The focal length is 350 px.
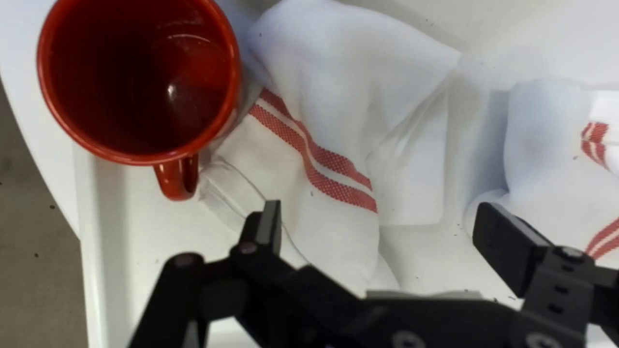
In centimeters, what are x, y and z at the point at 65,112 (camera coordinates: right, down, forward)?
(-11.4, -2.9, 16.5)

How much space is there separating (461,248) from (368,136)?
0.12 meters

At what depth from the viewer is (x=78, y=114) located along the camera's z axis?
172 millimetres

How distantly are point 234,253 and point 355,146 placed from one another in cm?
13.1

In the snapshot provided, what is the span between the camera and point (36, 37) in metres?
0.24

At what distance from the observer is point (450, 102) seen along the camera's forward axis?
25.6 centimetres

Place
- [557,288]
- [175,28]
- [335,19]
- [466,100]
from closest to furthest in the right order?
1. [557,288]
2. [335,19]
3. [175,28]
4. [466,100]

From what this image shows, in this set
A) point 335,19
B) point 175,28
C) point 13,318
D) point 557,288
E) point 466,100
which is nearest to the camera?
point 557,288

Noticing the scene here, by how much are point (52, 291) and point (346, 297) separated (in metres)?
1.21

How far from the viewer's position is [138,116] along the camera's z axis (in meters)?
0.23

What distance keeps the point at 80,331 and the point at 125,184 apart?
3.448 feet

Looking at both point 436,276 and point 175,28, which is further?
point 436,276

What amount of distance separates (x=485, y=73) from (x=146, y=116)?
0.24 meters

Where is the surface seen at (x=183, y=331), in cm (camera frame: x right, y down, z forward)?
(-2.9, 3.6, 8.1)

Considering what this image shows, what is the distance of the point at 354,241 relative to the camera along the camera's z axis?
0.778ft

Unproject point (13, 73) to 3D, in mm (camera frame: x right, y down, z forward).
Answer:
(-200, -69, 239)

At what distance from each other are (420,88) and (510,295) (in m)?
0.18

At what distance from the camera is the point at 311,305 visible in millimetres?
85

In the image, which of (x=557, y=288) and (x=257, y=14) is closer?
(x=557, y=288)

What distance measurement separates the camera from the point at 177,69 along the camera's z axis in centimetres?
23.6

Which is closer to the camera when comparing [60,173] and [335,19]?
[335,19]

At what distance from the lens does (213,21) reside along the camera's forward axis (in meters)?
0.17

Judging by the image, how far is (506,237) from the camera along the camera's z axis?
5.40 inches
